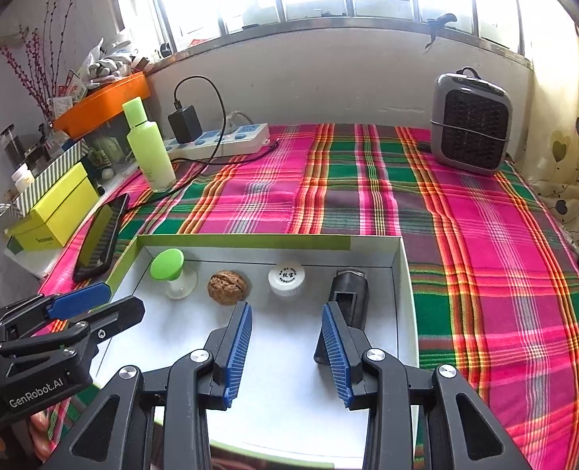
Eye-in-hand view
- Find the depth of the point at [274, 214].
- It's roughly 254 mm from the lens.
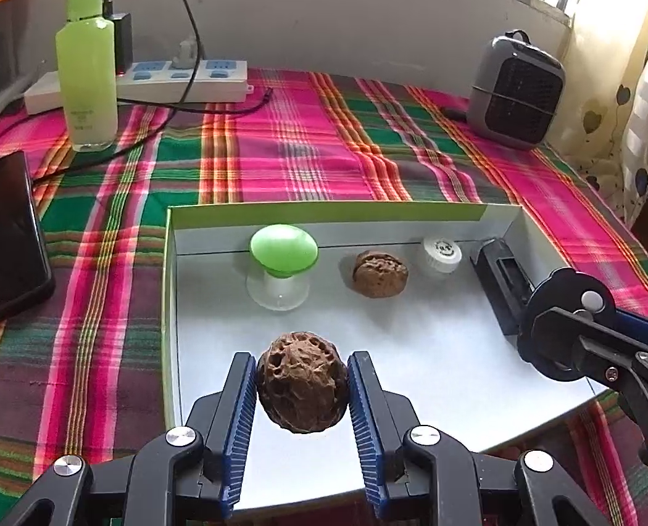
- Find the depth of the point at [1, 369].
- It's roughly 132 mm from the lens.
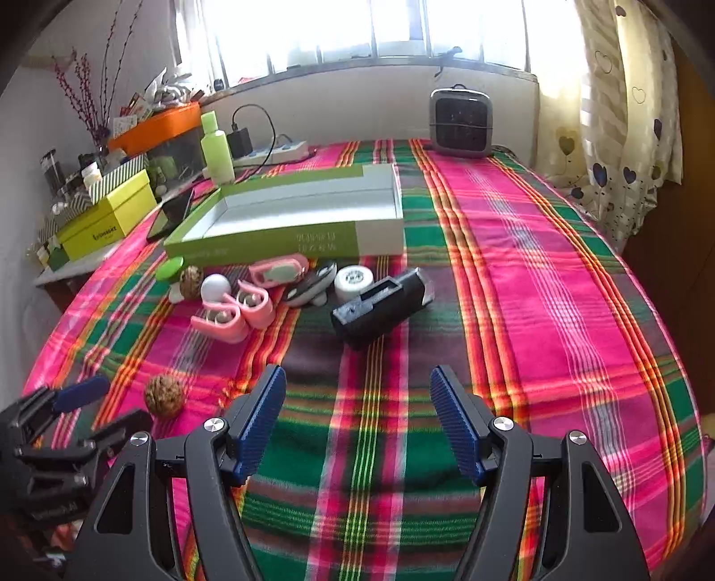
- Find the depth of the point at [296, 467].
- It's roughly 116 mm from the lens.
